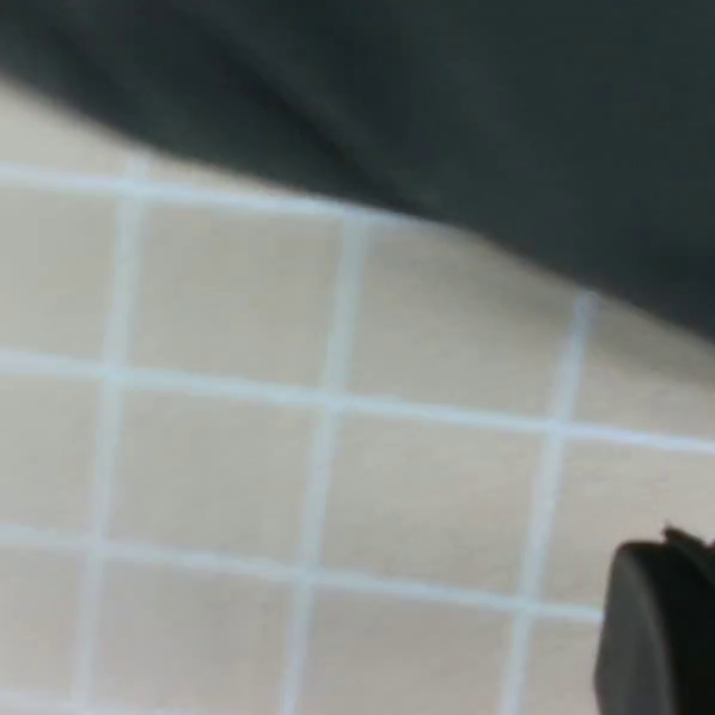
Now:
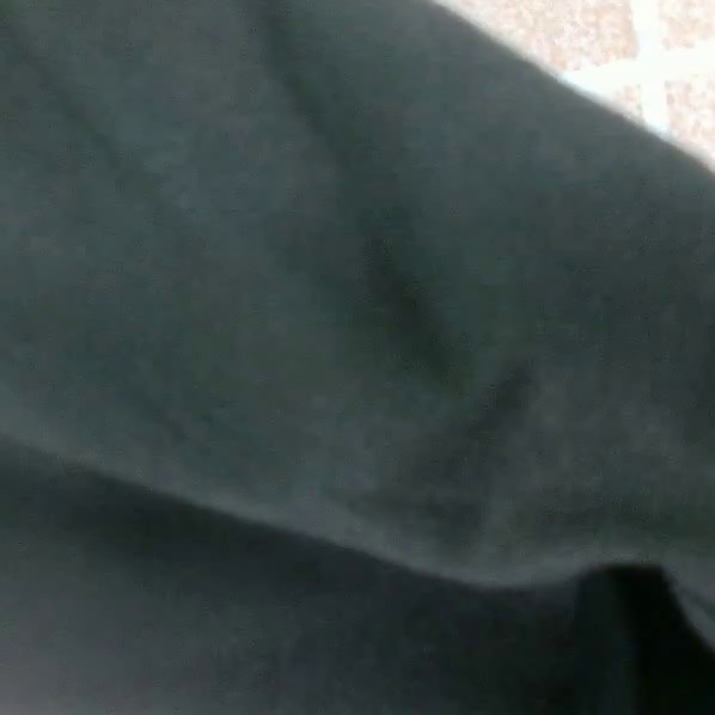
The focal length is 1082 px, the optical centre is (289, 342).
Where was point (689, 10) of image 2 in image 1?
out of view
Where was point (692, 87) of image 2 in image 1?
out of view
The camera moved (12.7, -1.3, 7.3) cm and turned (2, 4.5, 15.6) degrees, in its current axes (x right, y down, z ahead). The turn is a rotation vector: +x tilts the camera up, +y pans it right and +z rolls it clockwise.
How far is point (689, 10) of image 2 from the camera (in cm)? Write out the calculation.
In image 1: out of view, so can't triangulate
Estimated depth ≈ 13.8 cm
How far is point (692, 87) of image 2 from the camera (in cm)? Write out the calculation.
In image 1: out of view, so can't triangulate
Estimated depth ≈ 14.0 cm
